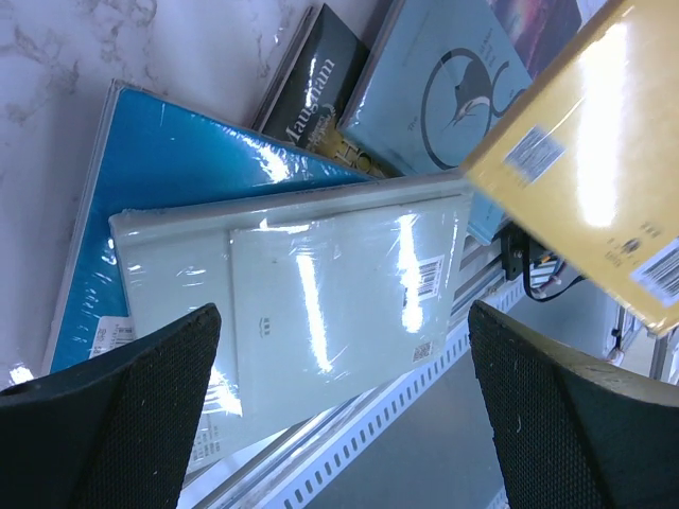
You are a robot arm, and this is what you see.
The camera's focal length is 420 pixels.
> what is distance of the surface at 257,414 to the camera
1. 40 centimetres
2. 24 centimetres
2.
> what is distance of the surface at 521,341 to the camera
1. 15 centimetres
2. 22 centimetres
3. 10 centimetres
3.
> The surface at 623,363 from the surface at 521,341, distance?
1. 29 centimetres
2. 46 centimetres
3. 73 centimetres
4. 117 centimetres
4.
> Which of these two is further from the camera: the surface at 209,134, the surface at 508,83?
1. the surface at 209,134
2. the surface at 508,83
2.
